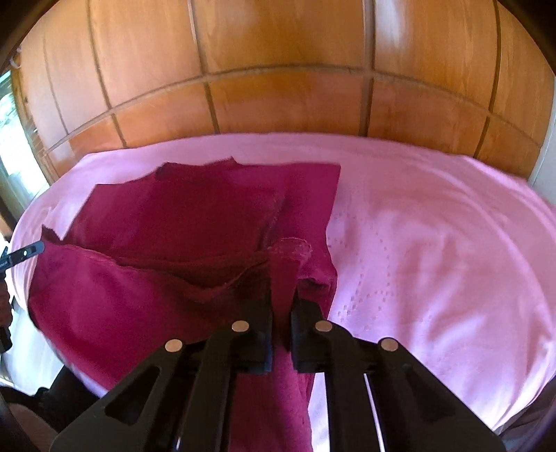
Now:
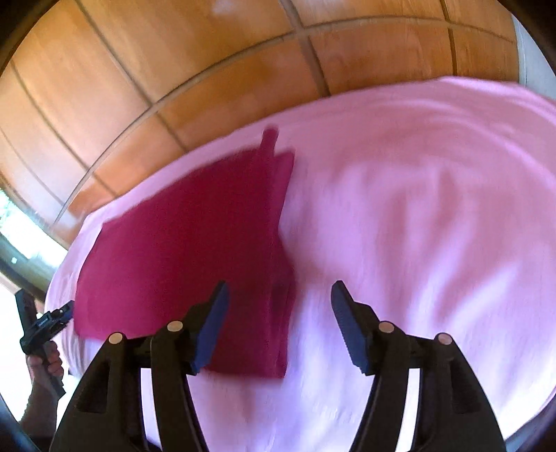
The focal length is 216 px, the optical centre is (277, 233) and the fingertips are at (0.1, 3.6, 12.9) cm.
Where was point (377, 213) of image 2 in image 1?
[399, 252]
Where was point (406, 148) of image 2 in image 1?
[427, 209]
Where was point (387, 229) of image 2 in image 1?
[405, 266]
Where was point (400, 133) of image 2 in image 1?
[424, 195]
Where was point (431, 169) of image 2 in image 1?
[442, 232]
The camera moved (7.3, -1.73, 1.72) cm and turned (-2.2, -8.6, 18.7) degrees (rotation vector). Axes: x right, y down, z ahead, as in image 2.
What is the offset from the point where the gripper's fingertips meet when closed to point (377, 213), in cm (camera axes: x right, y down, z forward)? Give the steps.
In image 1: (399, 252)
Lens distortion: too large to triangulate
Depth ≈ 15.9 cm
Right of the camera ≈ 8.0 cm
Down from the camera ≈ -1.6 cm
Offset = (right, down, depth) - fingertips = (8.0, -1.6, 15.9) - (0.1, 3.6, 12.9) = (7.9, -5.2, 3.0) cm
Between the fingers? no
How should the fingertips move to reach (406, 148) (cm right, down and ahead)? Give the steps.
In image 1: (427, 209)
Lens distortion: too large to triangulate
Depth ≈ 19.0 cm
Right of the camera ≈ 13.9 cm
Down from the camera ≈ -9.2 cm
Offset = (right, down, depth) - fingertips = (13.9, -9.2, 19.0) - (0.1, 3.6, 12.9) = (13.8, -12.8, 6.1) cm
Between the fingers? no
